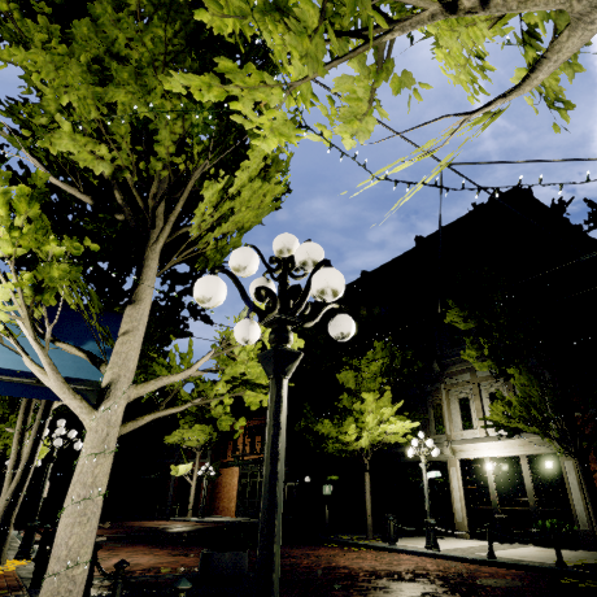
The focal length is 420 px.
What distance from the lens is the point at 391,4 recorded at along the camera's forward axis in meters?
3.04

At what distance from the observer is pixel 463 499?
17742 millimetres

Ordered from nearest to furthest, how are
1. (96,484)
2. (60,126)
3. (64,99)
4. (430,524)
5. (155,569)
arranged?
(96,484) → (64,99) → (60,126) → (155,569) → (430,524)

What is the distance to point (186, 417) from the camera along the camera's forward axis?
3521 cm

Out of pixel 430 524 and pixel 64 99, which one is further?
pixel 430 524

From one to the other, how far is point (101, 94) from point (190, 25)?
49.7 inches

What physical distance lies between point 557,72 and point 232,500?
119 ft

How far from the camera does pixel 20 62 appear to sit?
4.41 metres

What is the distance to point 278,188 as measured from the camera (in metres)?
6.53

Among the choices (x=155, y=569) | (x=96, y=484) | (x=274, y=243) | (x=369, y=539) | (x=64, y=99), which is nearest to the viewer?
(x=274, y=243)

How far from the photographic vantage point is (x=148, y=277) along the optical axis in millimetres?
5342

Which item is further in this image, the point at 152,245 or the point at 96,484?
the point at 152,245

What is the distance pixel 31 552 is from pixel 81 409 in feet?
42.0

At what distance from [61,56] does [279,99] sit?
3.64 m

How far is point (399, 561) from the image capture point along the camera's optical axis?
506 inches

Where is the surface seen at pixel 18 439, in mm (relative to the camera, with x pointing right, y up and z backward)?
(-8013, -3985, -12981)

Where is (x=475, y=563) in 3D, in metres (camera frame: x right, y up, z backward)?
(5.12, -7.53, -12.11)

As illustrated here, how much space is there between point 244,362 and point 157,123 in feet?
10.5

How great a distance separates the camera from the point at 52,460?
13642mm

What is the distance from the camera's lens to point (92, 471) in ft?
14.1

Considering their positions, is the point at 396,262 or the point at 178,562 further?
the point at 396,262

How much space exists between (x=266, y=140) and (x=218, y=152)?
2.58 metres

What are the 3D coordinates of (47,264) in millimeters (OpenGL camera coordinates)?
(-2215, 329, -3859)
